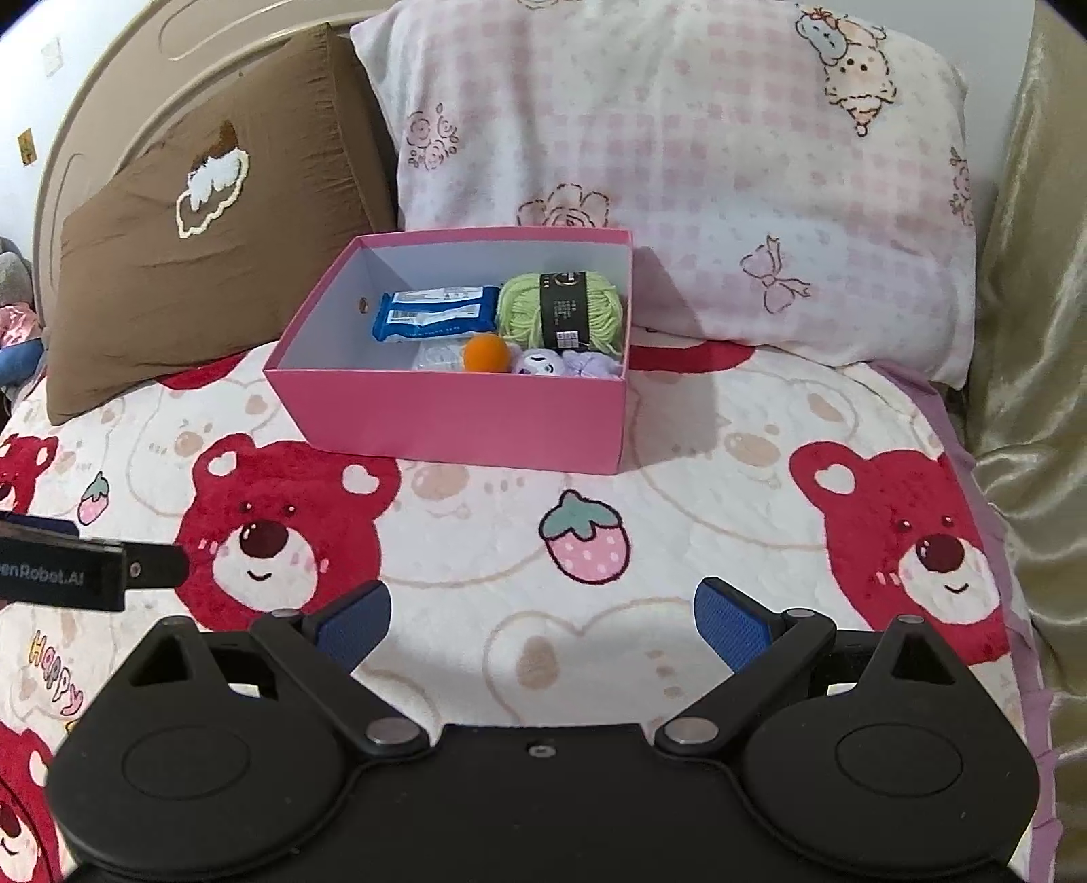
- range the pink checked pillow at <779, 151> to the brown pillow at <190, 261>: 65.9 cm
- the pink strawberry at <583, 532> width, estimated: 7.4 cm
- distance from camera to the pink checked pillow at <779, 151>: 36.2 cm
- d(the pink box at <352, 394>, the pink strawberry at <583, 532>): 20.4 cm
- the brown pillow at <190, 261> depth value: 47.0 cm
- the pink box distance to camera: 36.4 cm
